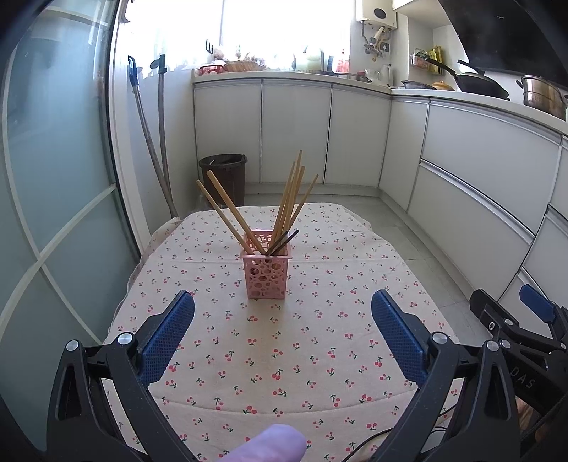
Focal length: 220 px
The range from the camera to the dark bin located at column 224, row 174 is 102 centimetres.
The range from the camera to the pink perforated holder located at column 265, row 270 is 34 centimetres.
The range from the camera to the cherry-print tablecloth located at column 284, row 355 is 28 centimetres.
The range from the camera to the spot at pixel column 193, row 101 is 104 centimetres.
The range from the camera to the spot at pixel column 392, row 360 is 26 centimetres.
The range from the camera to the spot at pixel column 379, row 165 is 133 centimetres.
